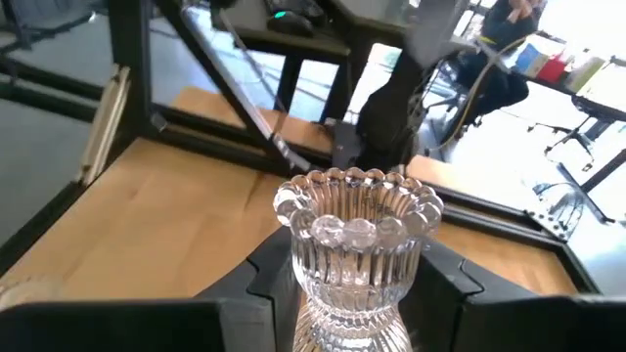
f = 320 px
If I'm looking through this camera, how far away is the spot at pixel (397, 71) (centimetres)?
40.3
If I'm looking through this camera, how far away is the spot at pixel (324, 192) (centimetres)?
9.6
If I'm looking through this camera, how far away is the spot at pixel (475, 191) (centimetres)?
61.4
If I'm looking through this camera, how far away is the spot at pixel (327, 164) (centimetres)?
52.6
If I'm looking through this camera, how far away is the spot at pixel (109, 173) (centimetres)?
40.2
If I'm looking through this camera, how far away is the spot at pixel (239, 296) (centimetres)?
5.7
